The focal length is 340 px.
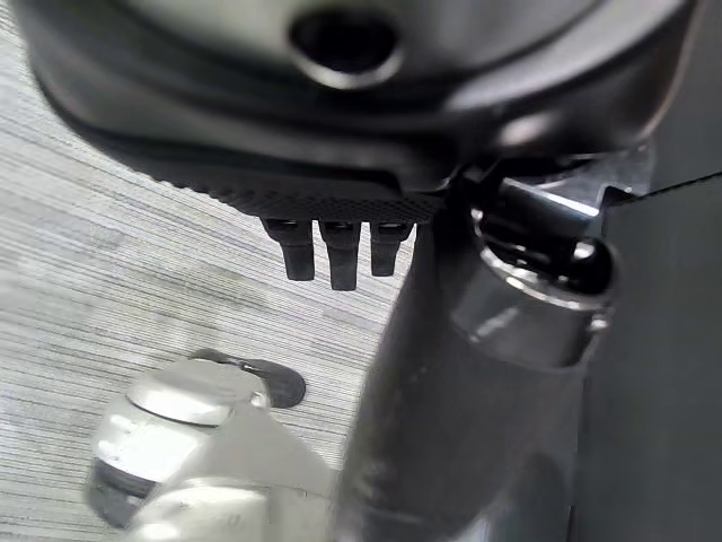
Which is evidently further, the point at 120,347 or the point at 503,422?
the point at 120,347

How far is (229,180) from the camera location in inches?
2.45

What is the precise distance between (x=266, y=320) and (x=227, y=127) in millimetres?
521

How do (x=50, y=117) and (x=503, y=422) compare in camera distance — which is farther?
(x=50, y=117)

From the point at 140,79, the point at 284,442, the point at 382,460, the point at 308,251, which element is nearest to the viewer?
the point at 140,79

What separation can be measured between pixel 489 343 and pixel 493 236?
0.02 meters

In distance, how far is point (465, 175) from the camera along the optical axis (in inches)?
2.49

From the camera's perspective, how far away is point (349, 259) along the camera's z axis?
6.87 inches

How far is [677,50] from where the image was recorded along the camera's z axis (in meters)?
0.04

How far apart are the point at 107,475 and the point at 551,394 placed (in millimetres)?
264

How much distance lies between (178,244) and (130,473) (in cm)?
35.1

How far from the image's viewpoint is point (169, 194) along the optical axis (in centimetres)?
48.4

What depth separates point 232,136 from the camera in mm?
53

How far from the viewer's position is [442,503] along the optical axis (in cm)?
8.7

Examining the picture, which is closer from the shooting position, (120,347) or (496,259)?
(496,259)

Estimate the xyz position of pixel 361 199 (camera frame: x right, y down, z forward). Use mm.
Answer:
(-3, -18, 70)

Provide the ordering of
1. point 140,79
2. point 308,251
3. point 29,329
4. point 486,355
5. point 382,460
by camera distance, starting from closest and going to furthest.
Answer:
point 140,79, point 486,355, point 382,460, point 308,251, point 29,329

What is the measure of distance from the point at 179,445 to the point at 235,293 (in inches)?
12.86

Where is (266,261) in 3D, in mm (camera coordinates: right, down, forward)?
(-173, -38, 542)

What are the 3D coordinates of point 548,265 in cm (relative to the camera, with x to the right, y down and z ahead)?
(3.2, -0.4, 6.4)

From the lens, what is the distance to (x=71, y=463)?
17.59 inches

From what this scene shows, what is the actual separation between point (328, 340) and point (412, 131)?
1.830 ft

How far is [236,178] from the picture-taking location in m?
0.06
